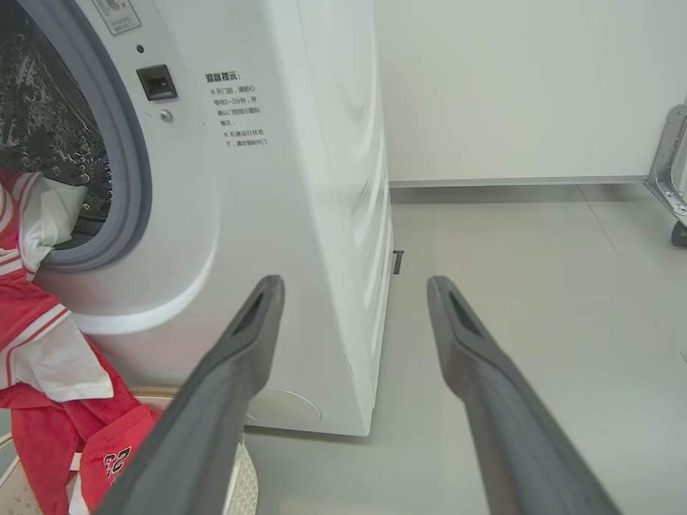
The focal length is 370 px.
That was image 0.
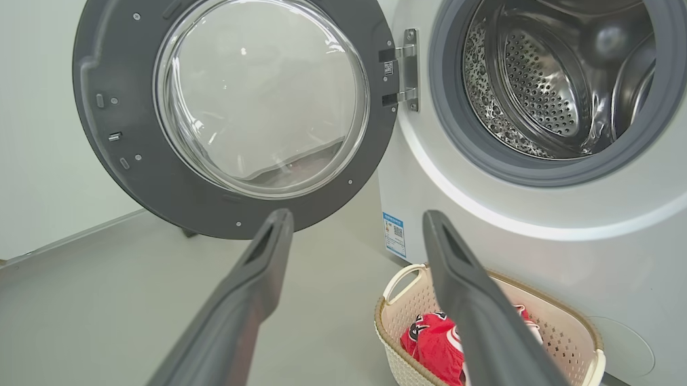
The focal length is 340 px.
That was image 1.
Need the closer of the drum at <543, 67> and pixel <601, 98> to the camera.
pixel <601, 98>

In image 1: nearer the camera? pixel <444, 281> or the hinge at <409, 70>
pixel <444, 281>

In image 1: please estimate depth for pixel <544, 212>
49.3 cm

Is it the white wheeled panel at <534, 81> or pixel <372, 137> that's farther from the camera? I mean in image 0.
the white wheeled panel at <534, 81>

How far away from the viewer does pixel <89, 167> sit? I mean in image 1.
100.9 cm

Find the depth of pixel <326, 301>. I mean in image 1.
74.4 cm

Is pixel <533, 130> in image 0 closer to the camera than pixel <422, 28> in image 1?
no

